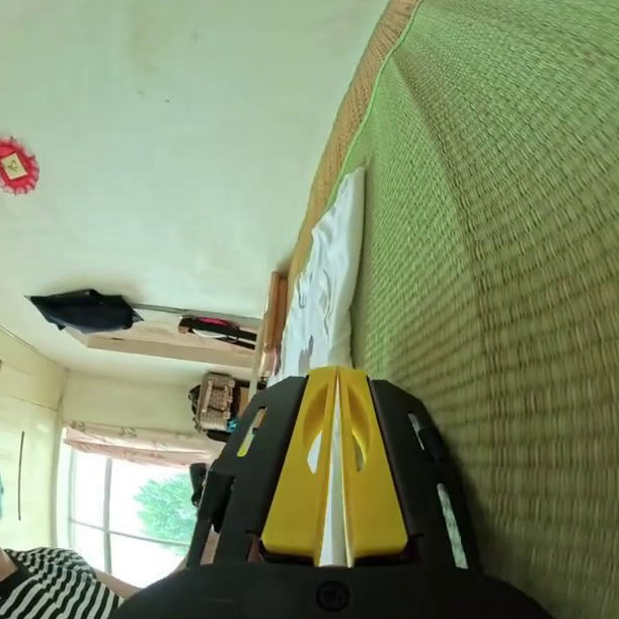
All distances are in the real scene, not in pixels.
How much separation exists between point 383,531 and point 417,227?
156 mm

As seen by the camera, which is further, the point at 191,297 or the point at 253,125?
the point at 191,297

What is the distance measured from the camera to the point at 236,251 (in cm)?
110.1

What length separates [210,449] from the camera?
3.018 metres

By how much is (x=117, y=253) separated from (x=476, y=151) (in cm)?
136.5

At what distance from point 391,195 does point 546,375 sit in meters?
0.186

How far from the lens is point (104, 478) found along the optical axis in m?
2.846

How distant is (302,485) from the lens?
63 mm

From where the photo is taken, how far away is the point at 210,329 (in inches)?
64.28

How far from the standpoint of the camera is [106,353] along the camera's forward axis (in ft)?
8.246

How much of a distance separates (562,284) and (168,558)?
4528 millimetres

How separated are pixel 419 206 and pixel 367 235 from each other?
0.104 m

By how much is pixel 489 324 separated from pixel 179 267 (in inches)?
51.37

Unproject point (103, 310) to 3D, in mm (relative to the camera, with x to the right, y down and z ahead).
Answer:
(-1168, -53, 1407)

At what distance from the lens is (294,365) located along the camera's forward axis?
0.598 meters

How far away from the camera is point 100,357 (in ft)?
8.675

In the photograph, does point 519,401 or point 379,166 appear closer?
point 519,401

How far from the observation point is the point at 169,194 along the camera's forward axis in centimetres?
83.9

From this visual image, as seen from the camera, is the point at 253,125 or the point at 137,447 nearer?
the point at 253,125

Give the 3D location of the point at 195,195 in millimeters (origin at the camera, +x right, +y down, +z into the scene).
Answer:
(-360, -372, 849)

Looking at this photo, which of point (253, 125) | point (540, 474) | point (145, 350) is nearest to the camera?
point (540, 474)

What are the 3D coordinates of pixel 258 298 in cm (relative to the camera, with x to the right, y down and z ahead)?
(-25.1, -5.9, 141.4)

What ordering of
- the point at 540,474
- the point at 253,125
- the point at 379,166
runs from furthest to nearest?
1. the point at 253,125
2. the point at 379,166
3. the point at 540,474
